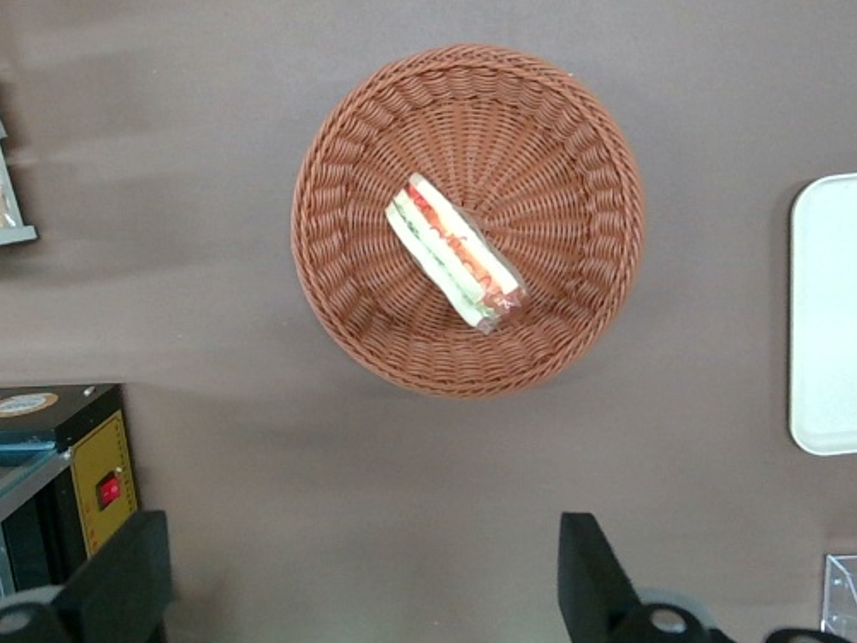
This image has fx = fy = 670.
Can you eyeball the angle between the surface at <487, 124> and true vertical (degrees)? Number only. 89
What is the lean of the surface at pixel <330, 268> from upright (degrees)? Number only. 32
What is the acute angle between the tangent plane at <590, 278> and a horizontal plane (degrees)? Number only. 52
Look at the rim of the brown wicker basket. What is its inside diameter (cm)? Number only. 27.3
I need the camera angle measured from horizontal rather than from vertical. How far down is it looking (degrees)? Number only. 76
